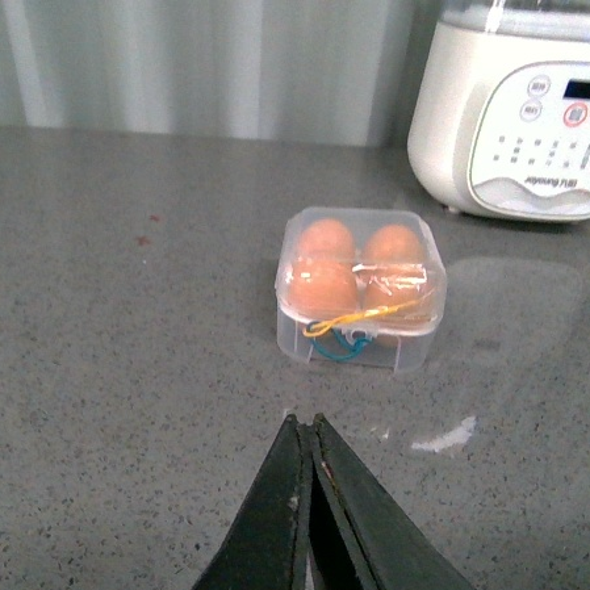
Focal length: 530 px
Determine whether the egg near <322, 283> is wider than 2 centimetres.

Yes.

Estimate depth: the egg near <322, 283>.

30.3 centimetres.

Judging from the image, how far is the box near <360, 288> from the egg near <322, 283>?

2.3 centimetres.

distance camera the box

30.6 centimetres.

